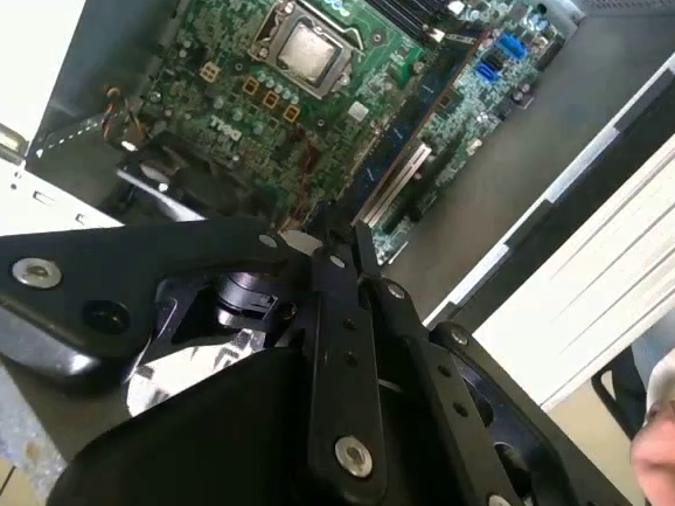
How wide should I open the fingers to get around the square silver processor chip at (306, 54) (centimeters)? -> 3.5 centimeters or so.
